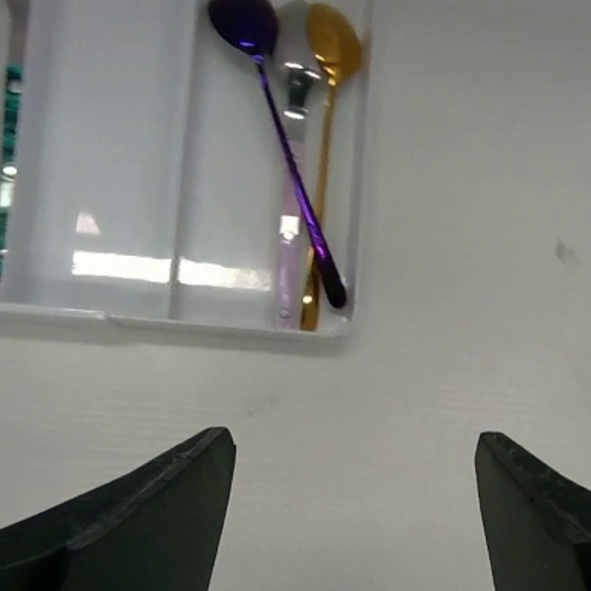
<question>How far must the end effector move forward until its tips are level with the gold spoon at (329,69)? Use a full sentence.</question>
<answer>The gold spoon at (329,69) lies ahead of the gripper tips, along the gripper axis, by 28.6 cm.</answer>
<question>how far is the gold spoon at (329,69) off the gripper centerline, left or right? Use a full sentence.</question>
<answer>The off-center distance of the gold spoon at (329,69) from the gripper centerline is 2.4 cm left.</answer>
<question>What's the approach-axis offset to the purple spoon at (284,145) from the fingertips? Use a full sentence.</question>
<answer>In the pointing direction, the distance still to close between the jaws and the purple spoon at (284,145) is 25.1 cm.</answer>
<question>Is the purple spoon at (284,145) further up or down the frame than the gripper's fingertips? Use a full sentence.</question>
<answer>The purple spoon at (284,145) is further up in the frame.</answer>
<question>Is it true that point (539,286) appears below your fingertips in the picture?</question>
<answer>No.</answer>
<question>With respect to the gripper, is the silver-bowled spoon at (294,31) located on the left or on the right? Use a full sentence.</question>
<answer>To center on the silver-bowled spoon at (294,31), the arm must translate left.</answer>
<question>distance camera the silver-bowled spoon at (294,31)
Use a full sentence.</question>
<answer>From the lens, the silver-bowled spoon at (294,31) is about 35.5 cm away.</answer>
